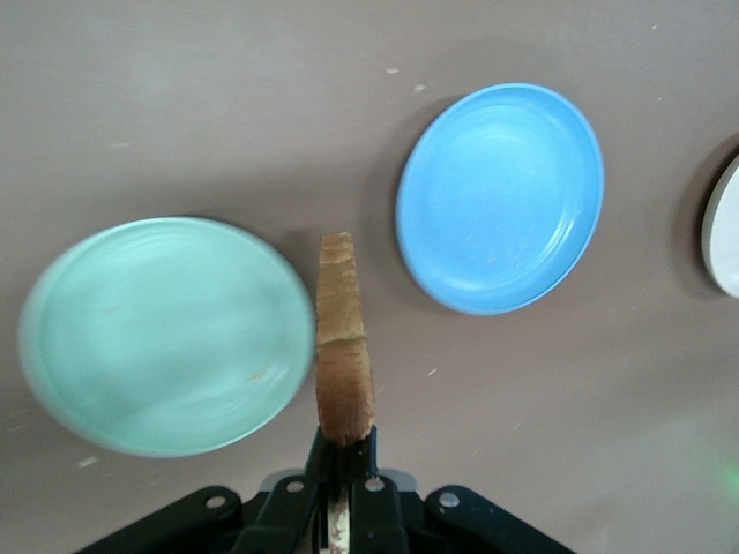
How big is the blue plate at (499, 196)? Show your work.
Actual span: about 20.3 cm
Opposite edges: (438, 301), (561, 95)
Span in the image = sqrt((561 - 438)^2 + (301 - 95)^2) = 240 px
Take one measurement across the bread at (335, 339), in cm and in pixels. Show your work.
Actual span: about 1.6 cm
Opposite edges: (317, 341), (366, 338)
Span in the image = sqrt((366 - 317)^2 + (341 - 338)^2) = 49 px
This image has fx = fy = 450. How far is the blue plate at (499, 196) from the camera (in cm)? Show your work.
Depth = focal length * actual span / span in the image = 450 * 20.3 / 240 = 38.1 cm
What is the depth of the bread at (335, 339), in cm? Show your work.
Depth = focal length * actual span / span in the image = 450 * 1.6 / 49 = 14.7 cm
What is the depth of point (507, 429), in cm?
50.8
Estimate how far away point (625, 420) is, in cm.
56.0
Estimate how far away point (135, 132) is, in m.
0.311
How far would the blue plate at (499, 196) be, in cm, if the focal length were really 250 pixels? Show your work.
Depth = focal length * actual span / span in the image = 250 * 20.3 / 240 = 21.1 cm
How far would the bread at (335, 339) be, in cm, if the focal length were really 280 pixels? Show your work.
Depth = focal length * actual span / span in the image = 280 * 1.6 / 49 = 9.1 cm
